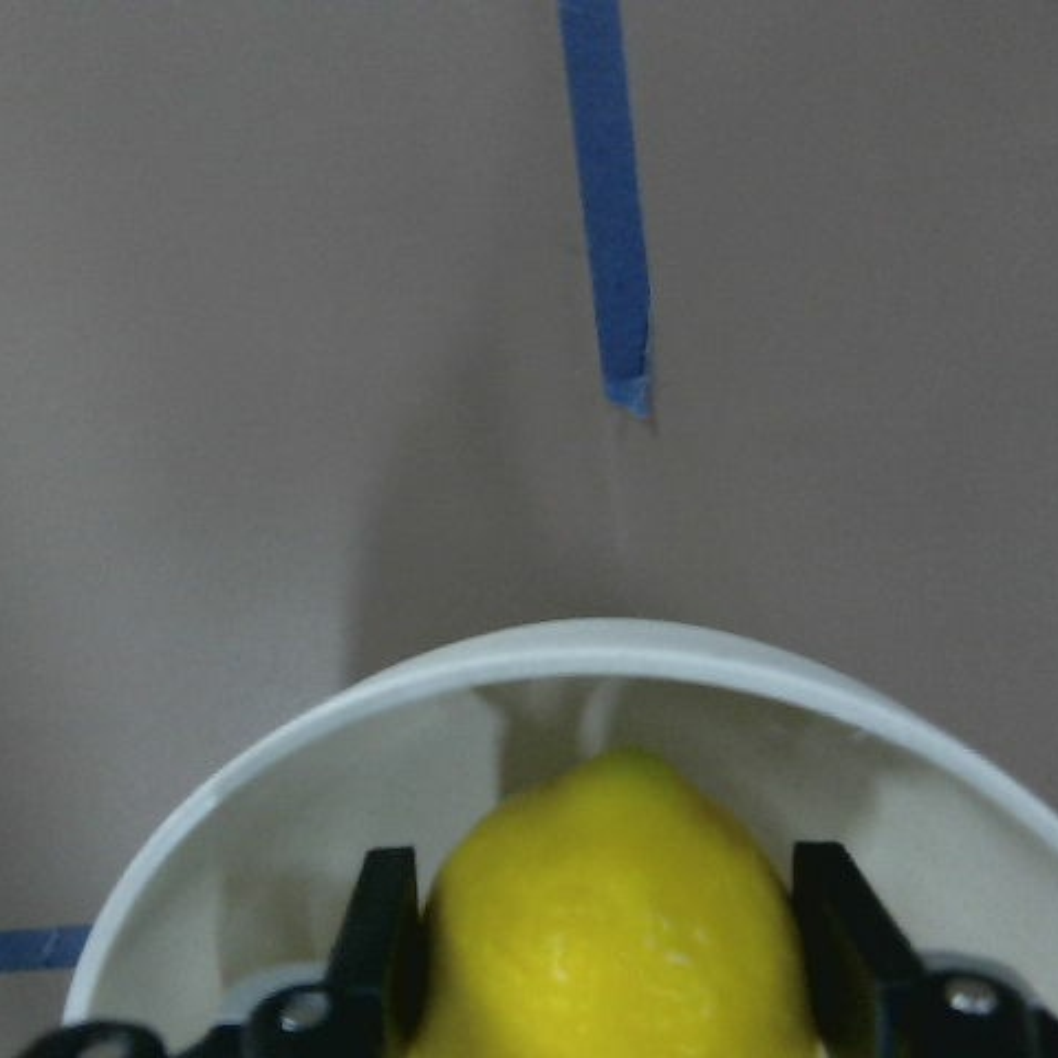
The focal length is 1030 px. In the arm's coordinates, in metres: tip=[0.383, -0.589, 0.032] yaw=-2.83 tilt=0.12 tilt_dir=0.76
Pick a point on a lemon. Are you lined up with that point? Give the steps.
Lemon: at (607, 920)
Spot straight below the gripper: (602, 898)
Error right in the picture: about 0.002 m
Error up in the picture: about 0.010 m (measured in the arm's xy plane; from this camera angle, the point appears below the landing spot)
Picture right, in the arm's axes = (cos(yaw), sin(yaw)) = (cos(-2.83), sin(-2.83)) = (-0.952, -0.307)
Picture up, in the arm's axes = (-sin(yaw), cos(yaw)) = (0.307, -0.952)
Move = error right * picture right + error up * picture up = 0.002 * (-0.952, -0.307) + 0.010 * (0.307, -0.952) = (0.001, -0.010) m
New position = tip + move = (0.383, -0.589) + (0.001, -0.010) = (0.384, -0.599) m
Length of the move = sqrt(0.001^2 + (-0.010)^2) = 0.010 m
Lined up (within 0.02 m)? 0.010 < 0.02, so yes
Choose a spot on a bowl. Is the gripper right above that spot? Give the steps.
Bowl: at (236, 891)
Spot straight below the gripper: (602, 898)
Error right in the picture: about -0.059 m
Error up in the picture: about -0.002 m
Picture right, in the arm's axes = (cos(yaw), sin(yaw)) = (cos(-2.83), sin(-2.83)) = (-0.952, -0.307)
Picture up, in the arm's axes = (-sin(yaw), cos(yaw)) = (0.307, -0.952)
Move = error right * picture right + error up * picture up = -0.059 * (-0.952, -0.307) + (-0.002) * (0.307, -0.952) = (0.056, 0.020) m
New position = tip + move = (0.383, -0.589) + (0.056, 0.020) = (0.439, -0.569) m
Length of the move = sqrt(0.056^2 + 0.020^2) = 0.059 m
Lined up (within 0.02 m)? 0.059 >= 0.02, so no
